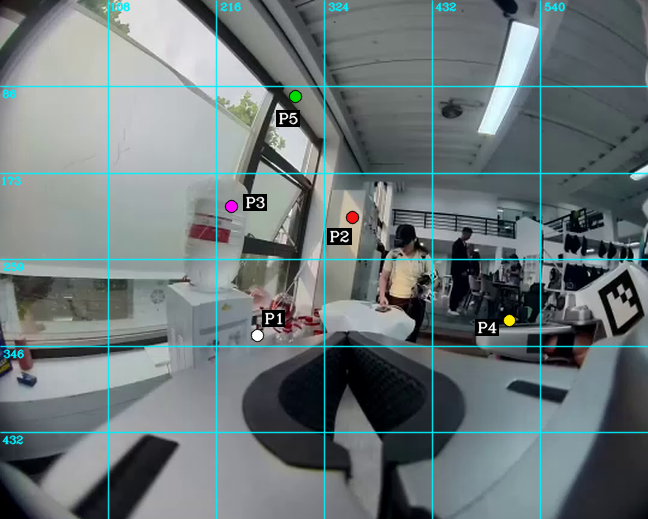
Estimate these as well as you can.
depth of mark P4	1.92 meters
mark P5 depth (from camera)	1.42 meters
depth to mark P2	1.90 meters
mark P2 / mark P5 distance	1.40 meters
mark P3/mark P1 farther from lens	mark P1
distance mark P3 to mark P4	3.61 meters
